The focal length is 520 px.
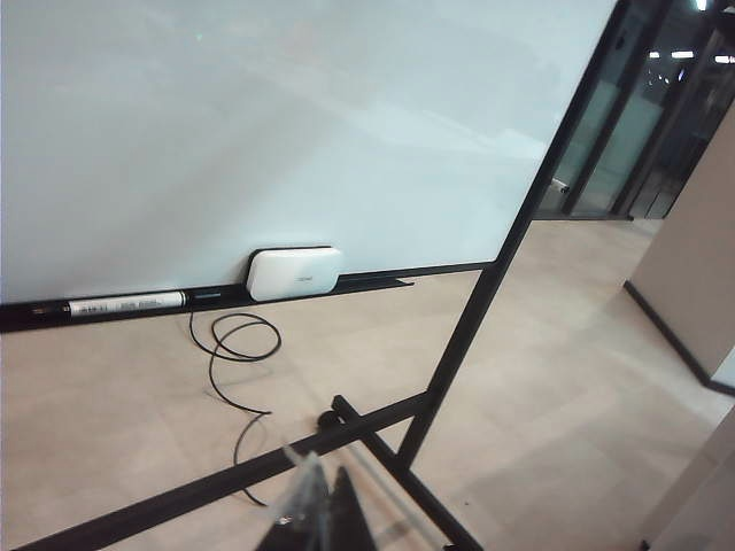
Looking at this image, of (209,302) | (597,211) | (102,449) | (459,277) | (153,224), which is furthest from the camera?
(597,211)

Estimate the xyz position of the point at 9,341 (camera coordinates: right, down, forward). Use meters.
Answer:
(-0.943, 0.166, 1.342)

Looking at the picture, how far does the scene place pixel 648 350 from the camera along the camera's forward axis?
2659 millimetres

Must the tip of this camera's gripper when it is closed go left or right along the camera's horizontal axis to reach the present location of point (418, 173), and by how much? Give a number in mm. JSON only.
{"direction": "right", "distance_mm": 66}

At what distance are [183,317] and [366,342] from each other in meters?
0.631

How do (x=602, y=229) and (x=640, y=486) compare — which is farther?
(x=602, y=229)

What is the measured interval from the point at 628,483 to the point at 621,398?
53.9 cm

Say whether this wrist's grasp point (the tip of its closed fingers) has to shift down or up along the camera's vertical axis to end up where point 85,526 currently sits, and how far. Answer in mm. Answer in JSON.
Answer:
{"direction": "down", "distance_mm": 274}

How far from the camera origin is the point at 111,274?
499 millimetres

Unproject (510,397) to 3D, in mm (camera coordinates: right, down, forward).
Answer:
(474, 432, 1862)

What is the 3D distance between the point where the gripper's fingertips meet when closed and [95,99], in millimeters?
420

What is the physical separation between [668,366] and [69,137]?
9.111 feet

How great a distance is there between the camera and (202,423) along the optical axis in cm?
131.4

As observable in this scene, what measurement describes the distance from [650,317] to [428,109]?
2.909 m

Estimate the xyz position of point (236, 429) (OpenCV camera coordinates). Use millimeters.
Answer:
(-359, 390, 1329)

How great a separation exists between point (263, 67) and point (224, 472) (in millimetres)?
605

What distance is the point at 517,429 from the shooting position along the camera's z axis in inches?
67.35

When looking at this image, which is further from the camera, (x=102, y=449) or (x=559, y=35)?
(x=102, y=449)

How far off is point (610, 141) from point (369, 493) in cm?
386.2

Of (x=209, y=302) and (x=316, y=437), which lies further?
(x=316, y=437)

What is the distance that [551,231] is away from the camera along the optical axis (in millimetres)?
4206

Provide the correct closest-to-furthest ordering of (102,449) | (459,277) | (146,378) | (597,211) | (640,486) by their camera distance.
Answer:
(102,449)
(146,378)
(640,486)
(459,277)
(597,211)

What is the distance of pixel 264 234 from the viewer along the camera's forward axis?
59.5 cm

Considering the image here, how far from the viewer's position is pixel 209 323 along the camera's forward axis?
168.9cm

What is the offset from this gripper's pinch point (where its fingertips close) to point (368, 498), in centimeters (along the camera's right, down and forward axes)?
(-1.3, 50.1, 117.3)

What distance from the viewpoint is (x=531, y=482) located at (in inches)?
59.33

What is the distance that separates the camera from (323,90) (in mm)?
546
